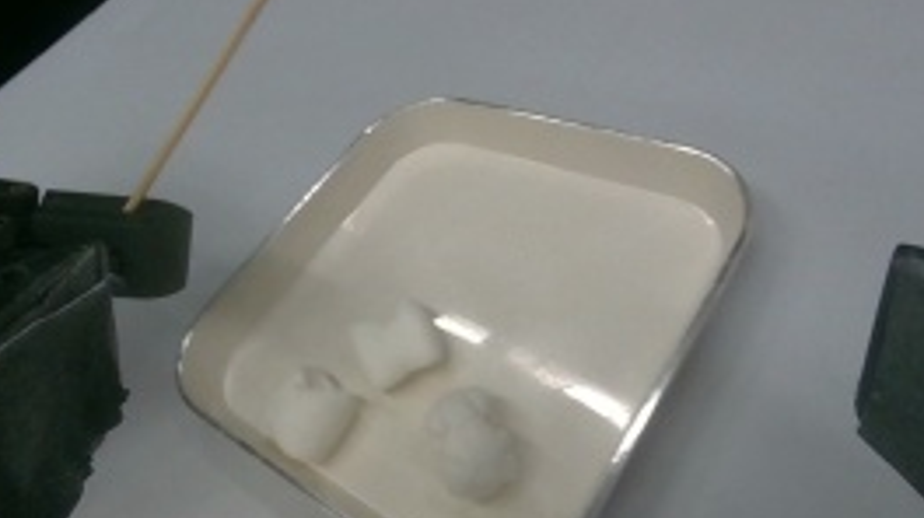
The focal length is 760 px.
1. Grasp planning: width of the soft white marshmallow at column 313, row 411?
Roughly 2.2 centimetres.
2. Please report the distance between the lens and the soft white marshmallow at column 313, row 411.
Approximately 22.8 centimetres.
